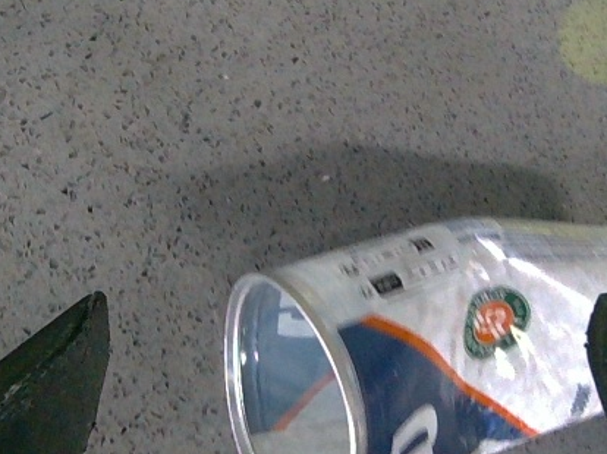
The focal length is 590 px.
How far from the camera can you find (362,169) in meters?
0.250

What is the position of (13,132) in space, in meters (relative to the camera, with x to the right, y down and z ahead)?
(-0.093, -0.030, 0.185)

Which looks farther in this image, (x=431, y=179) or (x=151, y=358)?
(x=431, y=179)

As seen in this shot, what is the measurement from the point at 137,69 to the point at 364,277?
10.9cm

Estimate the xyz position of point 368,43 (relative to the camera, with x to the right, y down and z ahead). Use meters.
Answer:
(0.029, -0.081, 0.255)

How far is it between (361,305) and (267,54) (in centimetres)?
11.3

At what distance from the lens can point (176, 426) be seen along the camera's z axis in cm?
20.7

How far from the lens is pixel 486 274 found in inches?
7.74

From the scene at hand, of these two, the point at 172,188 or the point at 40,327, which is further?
the point at 172,188

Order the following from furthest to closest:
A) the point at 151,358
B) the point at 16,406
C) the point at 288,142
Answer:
the point at 288,142 → the point at 151,358 → the point at 16,406

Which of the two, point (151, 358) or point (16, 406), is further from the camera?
point (151, 358)

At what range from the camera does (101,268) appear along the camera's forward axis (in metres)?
0.196

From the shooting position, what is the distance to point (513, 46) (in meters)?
0.300

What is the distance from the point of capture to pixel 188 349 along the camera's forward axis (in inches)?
8.25

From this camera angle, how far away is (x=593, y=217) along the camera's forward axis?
32.5cm

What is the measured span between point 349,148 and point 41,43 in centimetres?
12.5

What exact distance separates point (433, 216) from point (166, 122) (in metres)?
0.128

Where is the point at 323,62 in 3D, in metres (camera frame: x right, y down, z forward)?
(0.008, -0.069, 0.243)

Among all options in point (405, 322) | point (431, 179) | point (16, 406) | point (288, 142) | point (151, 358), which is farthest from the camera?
point (431, 179)

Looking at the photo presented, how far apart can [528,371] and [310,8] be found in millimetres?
164

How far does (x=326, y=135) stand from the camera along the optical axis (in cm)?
24.2

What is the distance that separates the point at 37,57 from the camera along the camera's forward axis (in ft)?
0.619

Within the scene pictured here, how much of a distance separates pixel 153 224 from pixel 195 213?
0.64 inches
